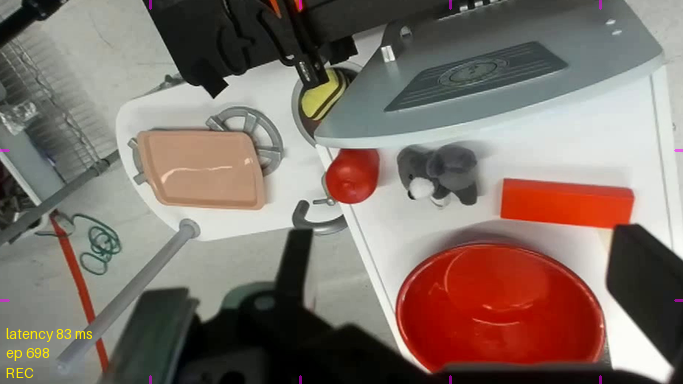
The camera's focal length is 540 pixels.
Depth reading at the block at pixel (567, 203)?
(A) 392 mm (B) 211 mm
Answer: (A) 392 mm
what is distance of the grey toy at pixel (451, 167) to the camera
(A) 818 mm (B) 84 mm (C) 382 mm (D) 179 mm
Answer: (C) 382 mm
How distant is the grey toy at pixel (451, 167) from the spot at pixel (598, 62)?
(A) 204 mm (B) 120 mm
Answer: (B) 120 mm
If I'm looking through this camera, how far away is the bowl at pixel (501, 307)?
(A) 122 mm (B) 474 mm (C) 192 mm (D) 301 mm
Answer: (B) 474 mm
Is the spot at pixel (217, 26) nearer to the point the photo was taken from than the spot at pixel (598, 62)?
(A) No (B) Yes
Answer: (A) No
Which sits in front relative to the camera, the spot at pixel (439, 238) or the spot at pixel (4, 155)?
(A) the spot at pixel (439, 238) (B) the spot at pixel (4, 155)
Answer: (A) the spot at pixel (439, 238)
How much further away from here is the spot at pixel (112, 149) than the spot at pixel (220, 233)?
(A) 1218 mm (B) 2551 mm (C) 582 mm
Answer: (C) 582 mm
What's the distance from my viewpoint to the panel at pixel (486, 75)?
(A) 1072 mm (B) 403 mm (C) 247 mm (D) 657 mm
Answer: (B) 403 mm
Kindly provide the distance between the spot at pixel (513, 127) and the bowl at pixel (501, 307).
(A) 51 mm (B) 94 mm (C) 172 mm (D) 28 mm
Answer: (C) 172 mm
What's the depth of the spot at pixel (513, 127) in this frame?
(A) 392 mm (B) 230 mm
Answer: (A) 392 mm
